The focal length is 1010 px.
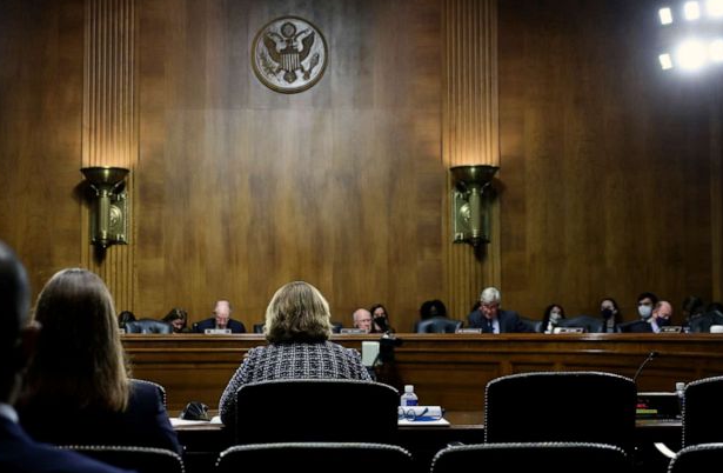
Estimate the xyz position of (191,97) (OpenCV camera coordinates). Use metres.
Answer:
(-1.89, -1.54, 11.16)

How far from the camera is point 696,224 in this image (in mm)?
11372

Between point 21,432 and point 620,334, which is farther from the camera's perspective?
point 620,334

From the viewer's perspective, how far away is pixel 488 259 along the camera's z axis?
36.7ft

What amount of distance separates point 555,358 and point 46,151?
6152 mm

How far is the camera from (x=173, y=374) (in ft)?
25.8

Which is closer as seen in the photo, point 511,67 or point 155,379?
point 155,379

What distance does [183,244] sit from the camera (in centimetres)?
1105

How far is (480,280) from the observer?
11143 millimetres

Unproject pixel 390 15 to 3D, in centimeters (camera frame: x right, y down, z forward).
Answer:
(32, -244, 1136)

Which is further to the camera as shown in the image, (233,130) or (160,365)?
(233,130)

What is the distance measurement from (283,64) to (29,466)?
1025 centimetres

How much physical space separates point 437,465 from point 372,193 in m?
9.21

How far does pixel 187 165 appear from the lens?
11.1 m

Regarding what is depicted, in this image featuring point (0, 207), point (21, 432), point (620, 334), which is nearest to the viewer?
point (21, 432)

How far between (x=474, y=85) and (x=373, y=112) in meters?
1.14

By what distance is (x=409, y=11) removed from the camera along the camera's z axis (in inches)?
448

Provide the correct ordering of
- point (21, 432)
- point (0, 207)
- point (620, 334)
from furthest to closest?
point (0, 207) > point (620, 334) > point (21, 432)

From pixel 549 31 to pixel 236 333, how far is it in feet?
17.4

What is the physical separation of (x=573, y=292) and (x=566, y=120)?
1.89m

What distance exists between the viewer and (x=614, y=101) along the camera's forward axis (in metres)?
11.4

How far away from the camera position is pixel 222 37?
11.2 metres

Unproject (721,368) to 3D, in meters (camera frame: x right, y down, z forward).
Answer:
(2.28, 0.84, 6.61)
